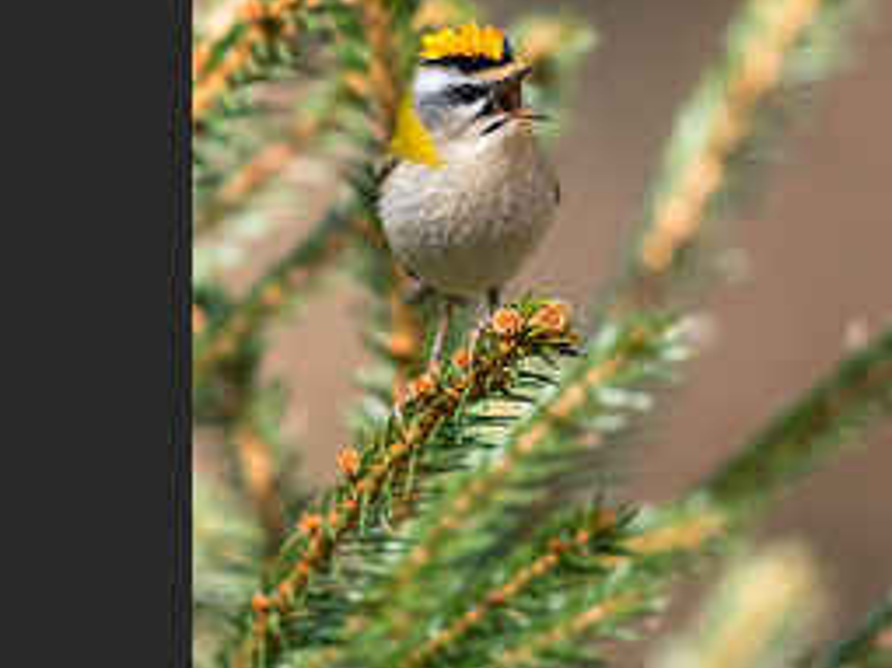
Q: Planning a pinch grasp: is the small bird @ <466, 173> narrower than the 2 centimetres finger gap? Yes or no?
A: no
